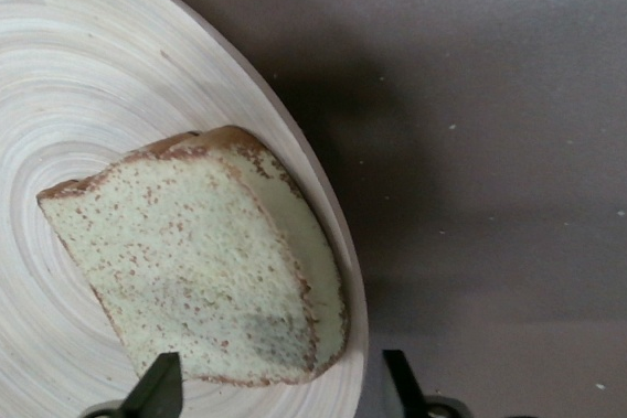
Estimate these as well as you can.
**Question:** I need the approach-axis distance from the fingertips to the toast near [197, 264].
**Answer:** That'd be 11 mm.

**Question:** Left or right of the claw is the toast near [197, 264]?
**Answer:** left

**Question:** left or right of the jaws: the plate near [43, 75]
**Answer:** From what I can see, left.

